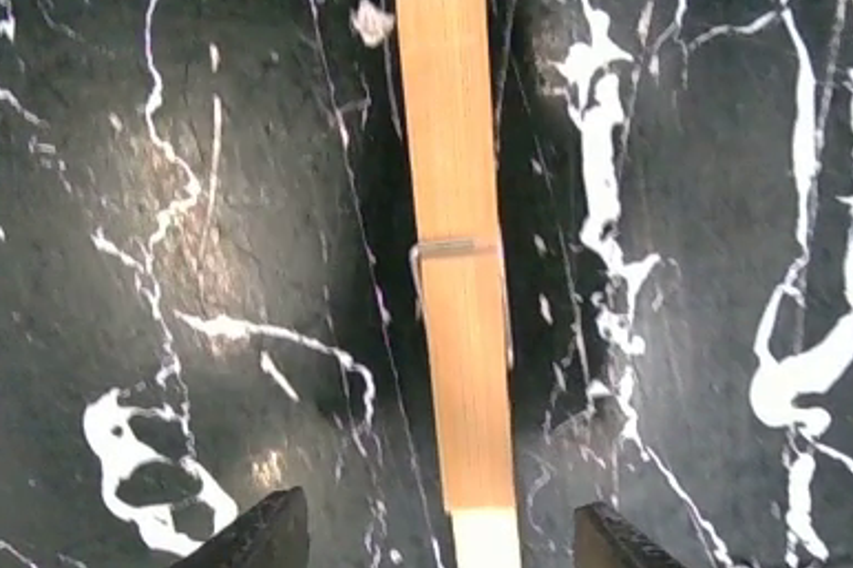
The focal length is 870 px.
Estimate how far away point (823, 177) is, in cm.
14.9
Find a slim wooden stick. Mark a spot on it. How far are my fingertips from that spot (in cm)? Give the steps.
Where the fingertips would meet: at (445, 520), depth ≈ 14.9 cm
Slim wooden stick: at (454, 202), depth ≈ 13.4 cm
Forward = object depth - fingertip depth = 13.4 - 14.9 = -1.5 cm
Right of the fingertips ≈ 0.2 cm
Down from the fingertips ≈ -5.1 cm
Straight-line distance = √(forward² + right² + down²) = √((-1.5)² + 0.2² + (-5.1)²) = 5.3 cm
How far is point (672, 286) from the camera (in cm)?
15.7
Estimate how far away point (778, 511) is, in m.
0.18
